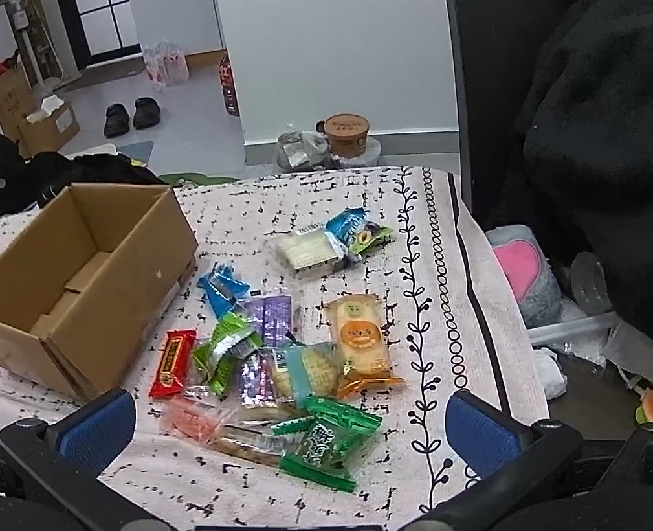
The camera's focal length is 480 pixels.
- Give me the depth of the green packet near <327, 443>. Report lengths in feet. Reply in plain English.
- Somewhere near 1.0 feet.
- Depth estimate for the orange-labelled cake near <360, 344>, please. Report lengths in feet. Reply in plain English.
- The camera is 1.2 feet from the orange-labelled cake near <360, 344>.
- How far away from the viewer does the surface at <325, 2> sit in feet? Reply in plain English.
- It's about 4.2 feet away.
- The surface at <189, 177> — depth in feet? Reply in plain English.
- Looks like 5.3 feet.
- Work out which of the surface at <317, 254> and the surface at <433, 486> is closer to the camera. Reply in plain English.
- The nearer one is the surface at <433, 486>.
- Give an estimate of the distance between the orange-labelled cake near <360, 344> and the green packet near <327, 443>. Report lengths in feet. Reply in plain English.
- About 0.3 feet.
- At what distance from the camera does the surface at <66, 108> appear in feet? Reply in plain English.
- That's 6.4 feet.
- Check: the surface at <210, 95> nearer than 10 feet to camera? (Y/N)
- Y
